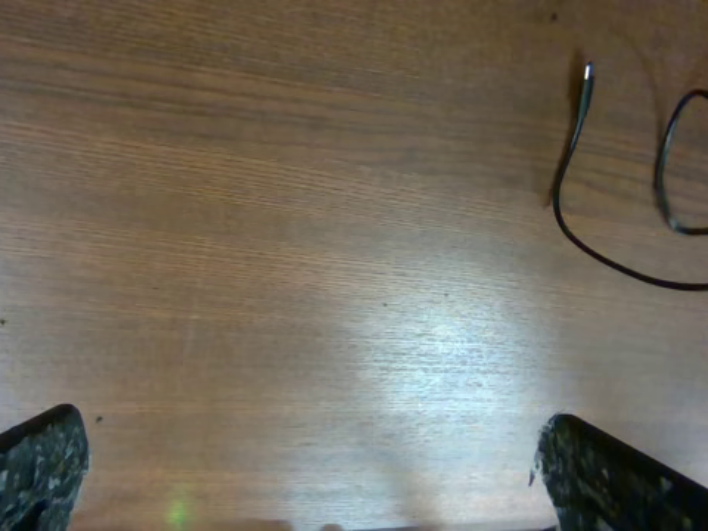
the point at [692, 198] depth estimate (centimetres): 32.0
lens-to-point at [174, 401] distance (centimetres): 29.0
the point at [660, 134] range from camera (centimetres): 29.2
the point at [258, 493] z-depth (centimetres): 34.4
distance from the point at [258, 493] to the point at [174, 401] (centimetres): 10.6
